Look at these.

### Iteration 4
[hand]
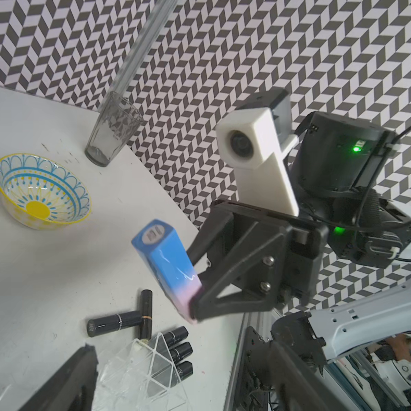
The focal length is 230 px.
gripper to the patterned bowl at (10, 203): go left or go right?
Left


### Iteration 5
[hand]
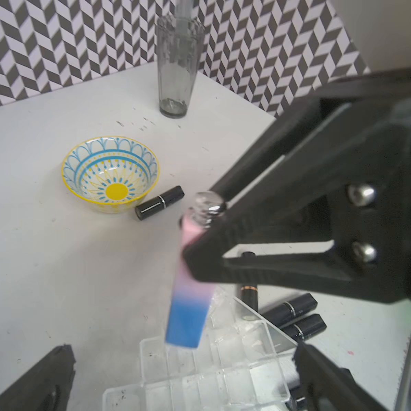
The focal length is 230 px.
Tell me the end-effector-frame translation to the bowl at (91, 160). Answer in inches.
Left by 4.6 inches; up by 0.5 inches; forward by 10.3 inches


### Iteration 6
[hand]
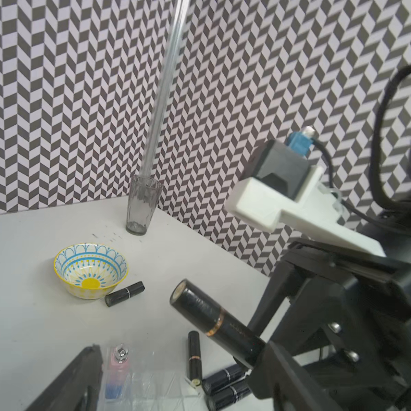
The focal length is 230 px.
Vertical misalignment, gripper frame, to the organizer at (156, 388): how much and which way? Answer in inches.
Down by 9.6 inches


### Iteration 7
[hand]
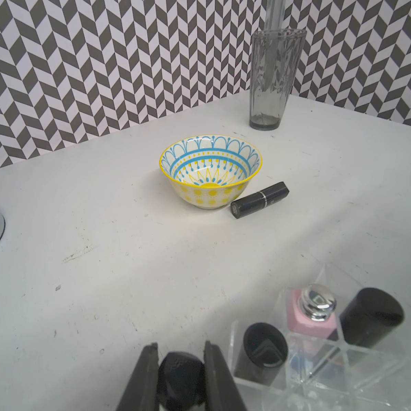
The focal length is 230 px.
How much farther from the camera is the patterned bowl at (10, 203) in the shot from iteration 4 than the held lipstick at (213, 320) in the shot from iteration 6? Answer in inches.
5.8 inches

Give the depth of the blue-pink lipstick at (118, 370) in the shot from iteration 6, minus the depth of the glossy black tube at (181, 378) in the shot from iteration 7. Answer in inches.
9.5 inches

